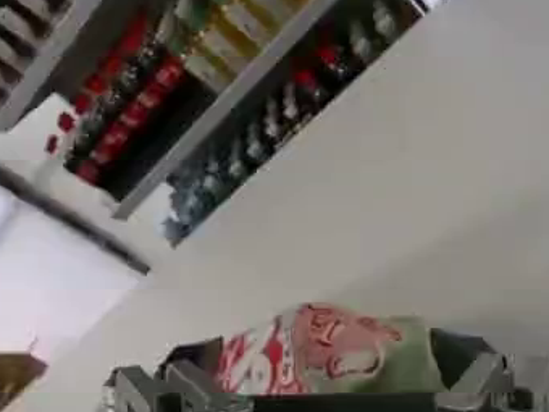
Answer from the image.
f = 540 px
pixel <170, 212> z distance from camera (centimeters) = 220.0
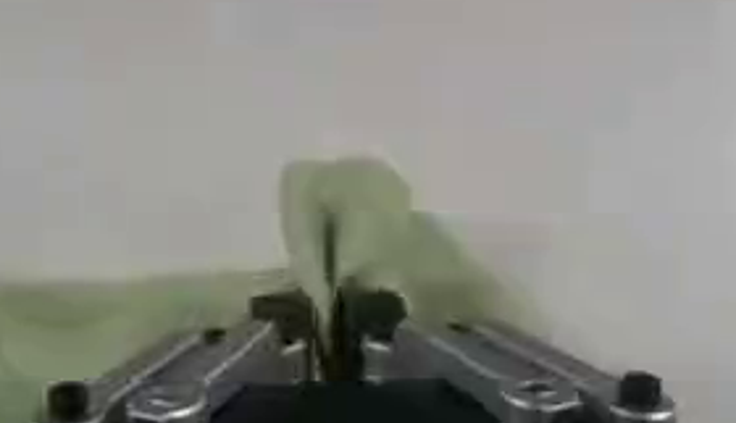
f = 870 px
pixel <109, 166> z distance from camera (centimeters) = 36.4
